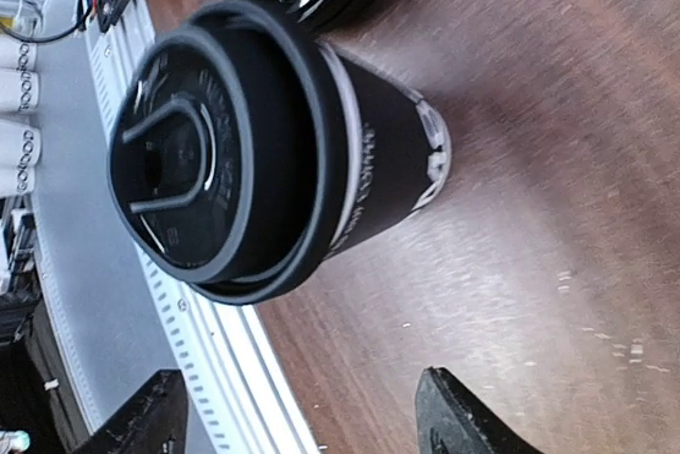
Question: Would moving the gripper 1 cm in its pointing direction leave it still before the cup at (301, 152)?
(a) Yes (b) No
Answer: (a)

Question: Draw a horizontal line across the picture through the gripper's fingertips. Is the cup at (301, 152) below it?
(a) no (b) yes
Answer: (a)

